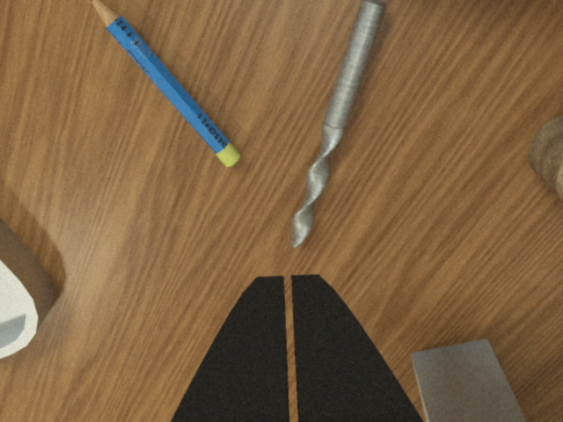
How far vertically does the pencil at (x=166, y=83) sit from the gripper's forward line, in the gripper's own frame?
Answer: Up by 0.027 m
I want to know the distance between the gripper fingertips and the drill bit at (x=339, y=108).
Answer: 0.102 m
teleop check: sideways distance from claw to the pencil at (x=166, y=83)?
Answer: Left by 0.049 m
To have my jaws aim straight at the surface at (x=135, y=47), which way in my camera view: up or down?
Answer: Up
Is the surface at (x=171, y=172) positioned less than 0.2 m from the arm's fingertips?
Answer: Yes
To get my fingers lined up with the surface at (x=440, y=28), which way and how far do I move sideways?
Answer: Right by 0.066 m
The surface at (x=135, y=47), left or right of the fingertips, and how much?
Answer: Left by 0.060 m
